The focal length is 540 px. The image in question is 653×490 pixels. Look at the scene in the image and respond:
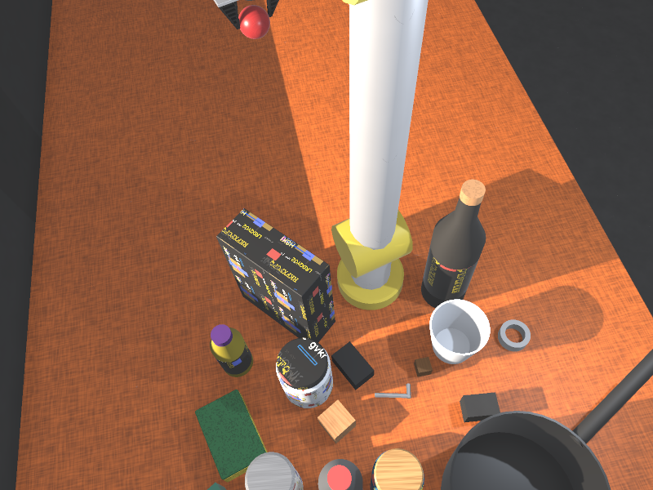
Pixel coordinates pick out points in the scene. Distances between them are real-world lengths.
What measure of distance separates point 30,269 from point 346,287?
0.595 m

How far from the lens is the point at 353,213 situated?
0.745 m

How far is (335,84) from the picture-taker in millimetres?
1223

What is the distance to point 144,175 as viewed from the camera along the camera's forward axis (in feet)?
3.676

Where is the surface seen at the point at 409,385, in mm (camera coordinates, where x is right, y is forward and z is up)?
(132, 867, -225)

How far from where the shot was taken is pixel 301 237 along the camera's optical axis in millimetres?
1025

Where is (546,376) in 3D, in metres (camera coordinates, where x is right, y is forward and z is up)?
(0.352, 0.869, -0.211)

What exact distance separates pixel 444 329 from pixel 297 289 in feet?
1.008

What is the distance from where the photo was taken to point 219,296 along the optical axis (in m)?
0.972

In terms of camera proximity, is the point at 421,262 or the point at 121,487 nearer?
the point at 121,487

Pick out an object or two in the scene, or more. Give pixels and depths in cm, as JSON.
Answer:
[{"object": "hex key", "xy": [396, 395], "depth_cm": 86.1}, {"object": "block", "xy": [353, 365], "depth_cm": 86.6}, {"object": "cup", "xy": [458, 331], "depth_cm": 91.1}]

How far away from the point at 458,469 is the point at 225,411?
0.360 m

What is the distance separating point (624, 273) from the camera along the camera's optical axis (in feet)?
3.121

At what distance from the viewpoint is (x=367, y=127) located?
0.571 m

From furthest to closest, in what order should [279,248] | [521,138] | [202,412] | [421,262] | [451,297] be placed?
[521,138] > [421,262] > [451,297] > [202,412] > [279,248]

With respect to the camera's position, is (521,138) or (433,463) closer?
(433,463)

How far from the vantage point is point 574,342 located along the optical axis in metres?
0.894

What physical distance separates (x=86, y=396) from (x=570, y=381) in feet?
2.570
